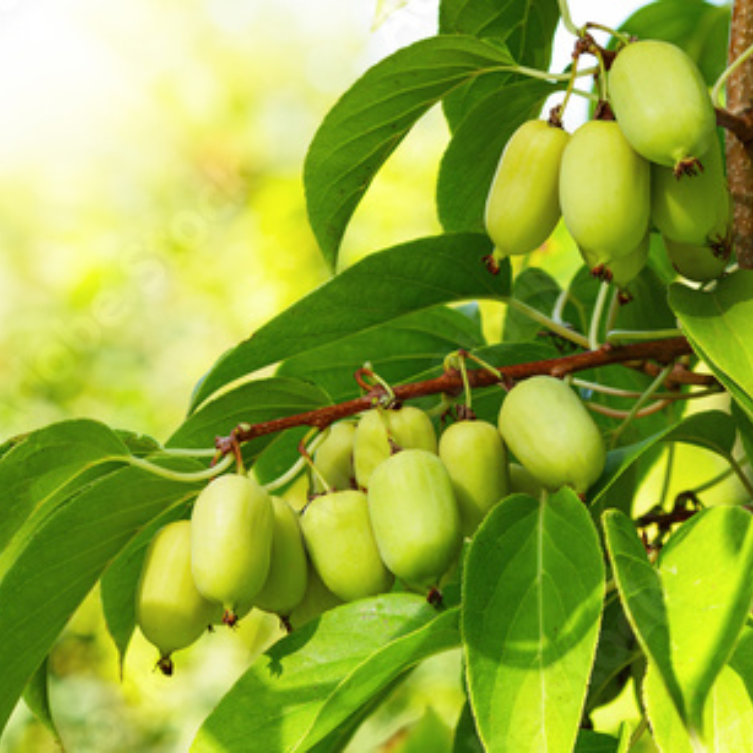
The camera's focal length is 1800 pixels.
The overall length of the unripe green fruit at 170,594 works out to 2.7 centimeters.
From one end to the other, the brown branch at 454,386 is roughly 9.2 centimeters.
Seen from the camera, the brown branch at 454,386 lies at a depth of 34.8 centimeters.
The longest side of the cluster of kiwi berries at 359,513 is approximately 8.8 centimeters.
